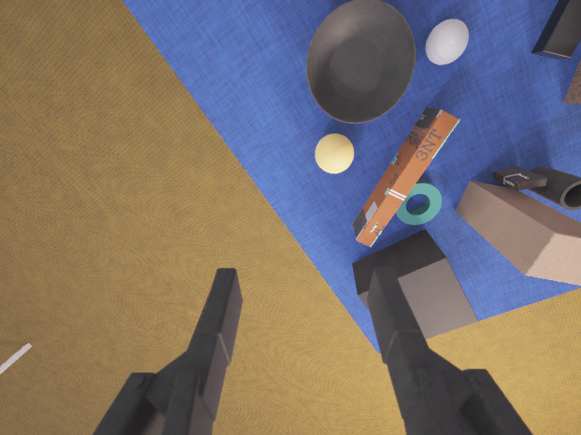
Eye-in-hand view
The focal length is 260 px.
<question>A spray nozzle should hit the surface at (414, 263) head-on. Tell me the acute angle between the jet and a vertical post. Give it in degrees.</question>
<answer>approximately 90 deg</answer>
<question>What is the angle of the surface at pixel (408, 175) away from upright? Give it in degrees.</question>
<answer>approximately 89 deg</answer>
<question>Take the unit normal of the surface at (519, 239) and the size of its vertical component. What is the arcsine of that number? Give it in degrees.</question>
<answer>approximately 0 deg</answer>
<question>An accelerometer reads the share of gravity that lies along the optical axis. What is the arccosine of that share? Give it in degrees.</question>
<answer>approximately 26 deg</answer>
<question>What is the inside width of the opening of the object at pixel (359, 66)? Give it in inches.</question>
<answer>approximately 4 inches</answer>
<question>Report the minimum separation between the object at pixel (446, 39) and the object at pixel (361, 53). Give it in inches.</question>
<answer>approximately 1 inch</answer>
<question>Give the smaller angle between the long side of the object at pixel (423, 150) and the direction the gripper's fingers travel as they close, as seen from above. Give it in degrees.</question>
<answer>approximately 65 deg</answer>
